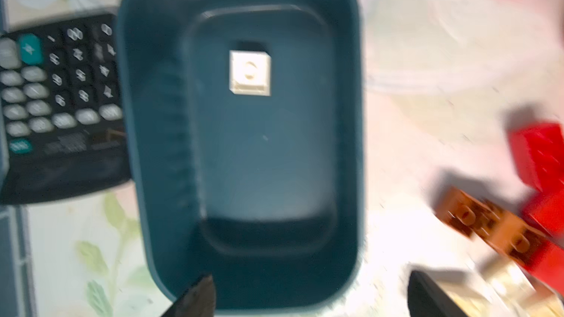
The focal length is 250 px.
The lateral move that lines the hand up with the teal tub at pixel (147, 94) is 123 mm to the left.
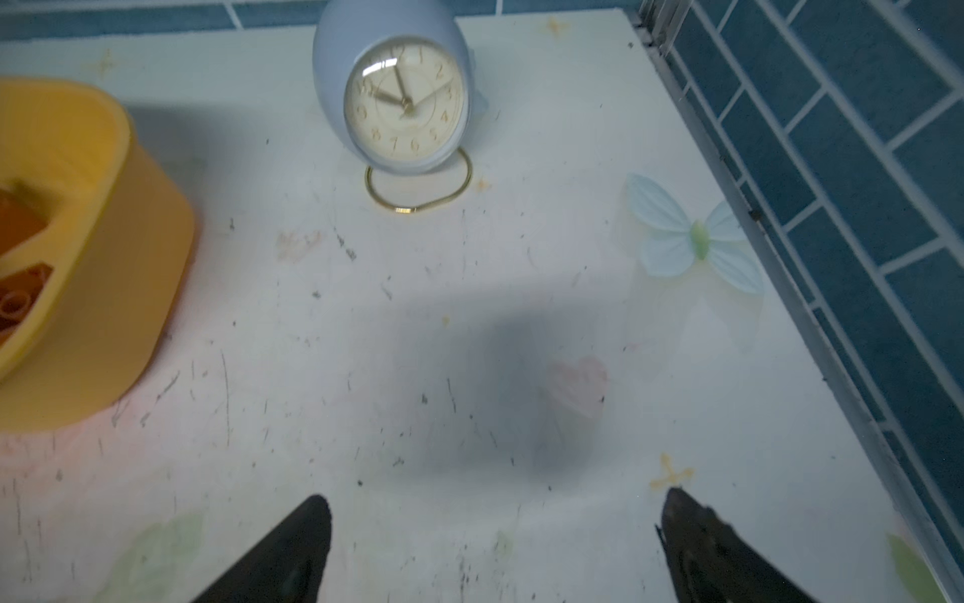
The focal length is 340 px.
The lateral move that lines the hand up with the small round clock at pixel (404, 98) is 46 mm to the left.
